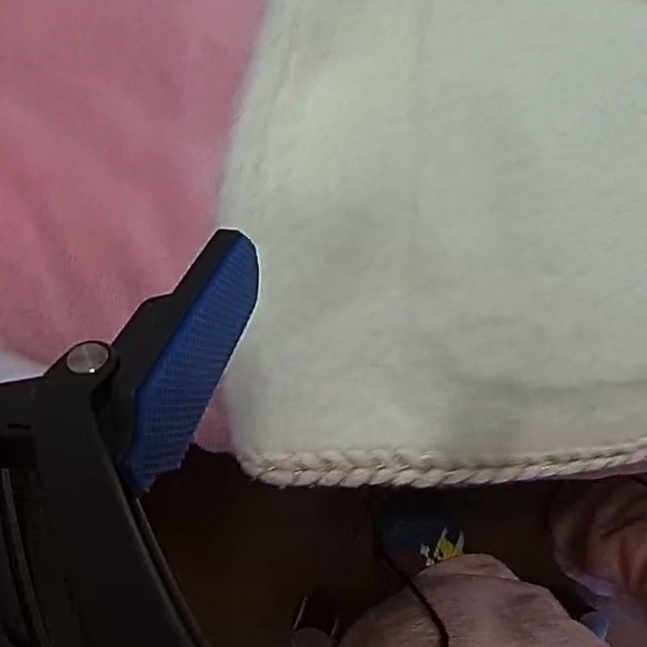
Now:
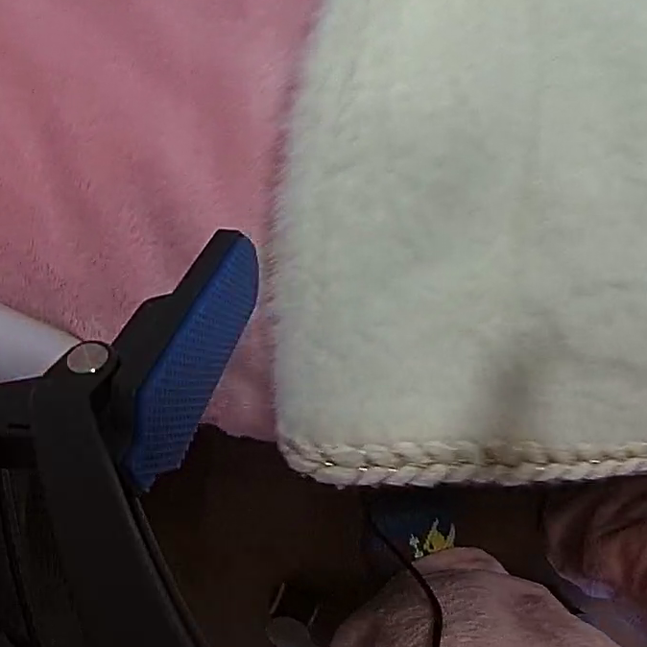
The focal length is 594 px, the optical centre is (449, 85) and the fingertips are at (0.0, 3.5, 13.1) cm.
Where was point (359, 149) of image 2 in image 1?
[267, 225]
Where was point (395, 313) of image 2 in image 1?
[308, 350]
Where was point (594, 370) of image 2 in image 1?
[483, 391]
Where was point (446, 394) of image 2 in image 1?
[362, 411]
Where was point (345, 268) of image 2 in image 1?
[263, 318]
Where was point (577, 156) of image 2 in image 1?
[454, 217]
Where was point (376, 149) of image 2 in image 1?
[281, 225]
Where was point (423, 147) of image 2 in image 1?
[318, 221]
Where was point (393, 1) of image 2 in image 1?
[296, 97]
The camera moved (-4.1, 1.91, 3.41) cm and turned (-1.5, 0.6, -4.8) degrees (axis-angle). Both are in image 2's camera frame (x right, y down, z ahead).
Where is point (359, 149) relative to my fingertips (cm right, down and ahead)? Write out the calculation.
In image 1: (267, 225)
Lens distortion: too large to triangulate
Depth by eye ≈ 15.1 cm
Right of the camera = (x - centre x) × depth / focal length = (359 - 449) × 15.1 / 594 = -2.3 cm
Down from the camera = (y - centre y) × depth / focal length = (149 - 85) × 15.1 / 594 = 1.6 cm
From the fingertips = (right, down, depth) - fingertips = (-2.3, 1.6, 15.1) - (0.0, 3.5, 13.1) = (-2.3, -1.9, 2.0) cm
Would the fingertips close on that exact spot? no
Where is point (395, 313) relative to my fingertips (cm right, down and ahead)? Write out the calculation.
In image 1: (308, 350)
Lens distortion: too large to triangulate
Depth by eye ≈ 14.5 cm
Right of the camera ≈ -1.4 cm
Down from the camera ≈ 5.9 cm
From the fingertips = (right, down, depth) - fingertips = (-1.4, 5.9, 14.5) - (0.0, 3.5, 13.1) = (-1.4, 2.4, 1.4) cm
Would the fingertips close on that exact spot? no
